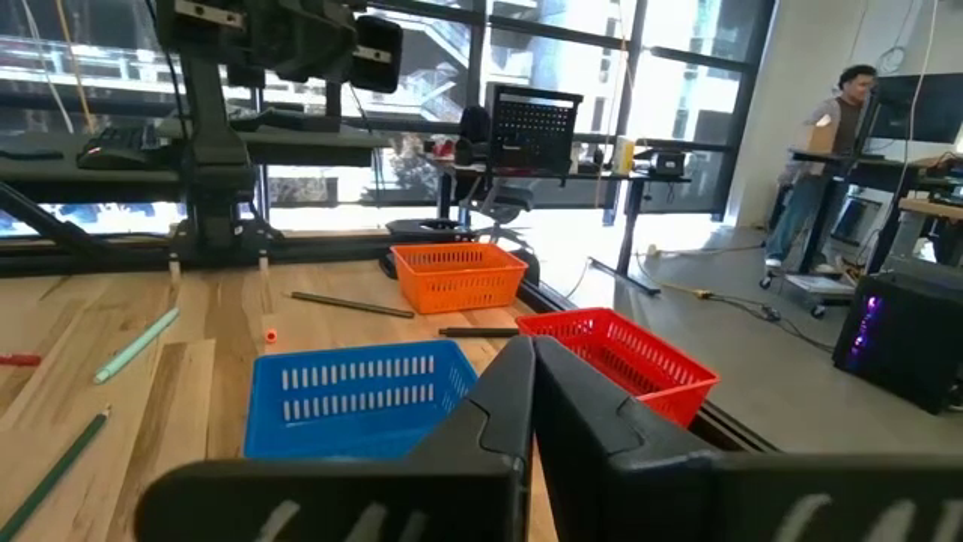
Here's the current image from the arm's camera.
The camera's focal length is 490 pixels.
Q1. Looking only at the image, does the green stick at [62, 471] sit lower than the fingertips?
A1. yes

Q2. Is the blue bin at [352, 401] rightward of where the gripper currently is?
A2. no

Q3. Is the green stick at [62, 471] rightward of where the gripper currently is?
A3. no

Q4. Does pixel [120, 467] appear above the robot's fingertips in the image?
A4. no

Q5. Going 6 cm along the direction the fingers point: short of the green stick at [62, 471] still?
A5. yes

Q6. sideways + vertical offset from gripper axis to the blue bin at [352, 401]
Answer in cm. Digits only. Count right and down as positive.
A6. (-11.7, 16.9)

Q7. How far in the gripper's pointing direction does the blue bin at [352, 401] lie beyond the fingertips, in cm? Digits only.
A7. 22.0

